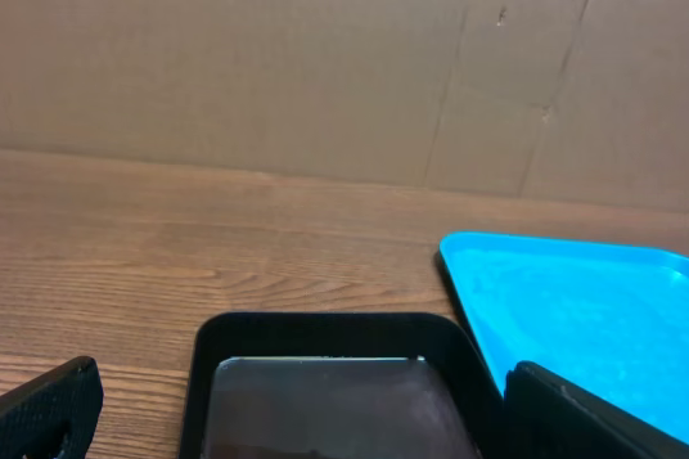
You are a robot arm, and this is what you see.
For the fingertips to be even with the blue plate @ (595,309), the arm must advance 25.3 centimeters.
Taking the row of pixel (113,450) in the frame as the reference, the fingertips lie above it.
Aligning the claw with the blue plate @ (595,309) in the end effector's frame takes 27.8 centimeters right and 16.7 centimeters down.
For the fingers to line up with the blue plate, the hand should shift 27.8 centimeters right.
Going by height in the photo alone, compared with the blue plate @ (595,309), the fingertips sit lower.
